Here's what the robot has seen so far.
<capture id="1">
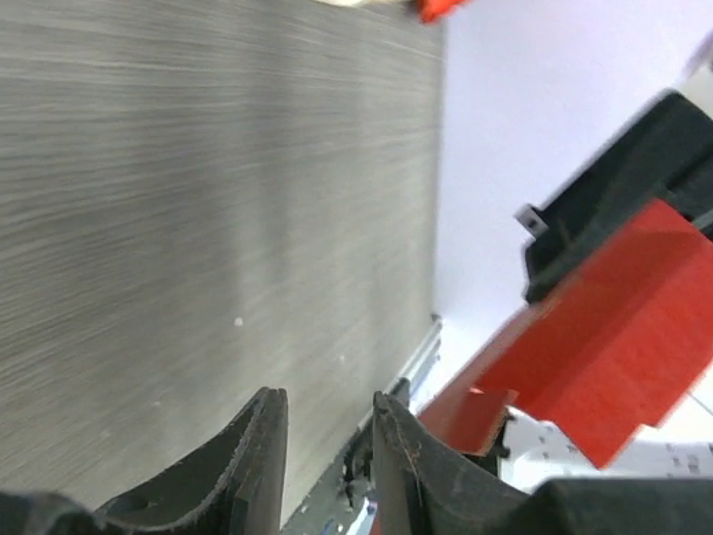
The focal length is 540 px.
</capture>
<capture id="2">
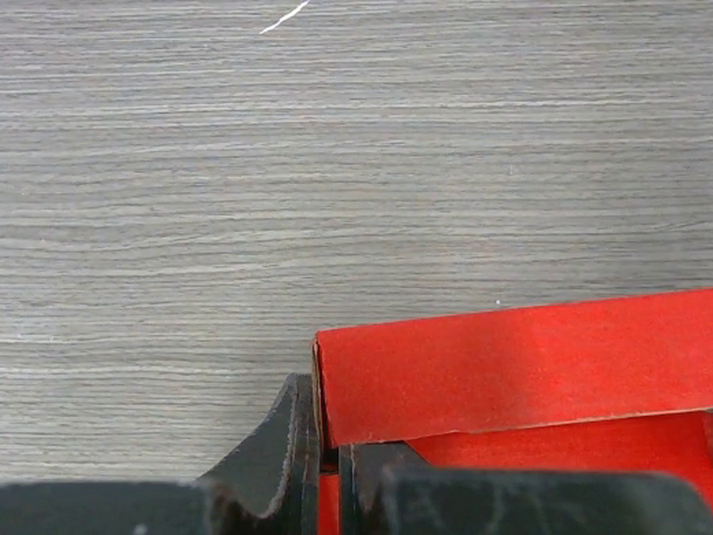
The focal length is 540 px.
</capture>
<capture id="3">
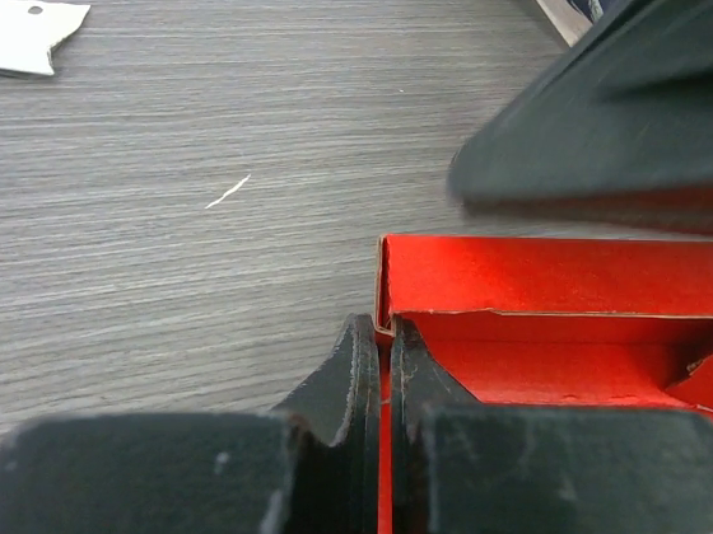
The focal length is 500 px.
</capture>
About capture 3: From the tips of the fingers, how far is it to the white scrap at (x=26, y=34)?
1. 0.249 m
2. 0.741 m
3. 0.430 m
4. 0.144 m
1
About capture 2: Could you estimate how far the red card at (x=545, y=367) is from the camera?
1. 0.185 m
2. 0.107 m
2
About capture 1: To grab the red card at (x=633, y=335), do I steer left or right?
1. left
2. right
2
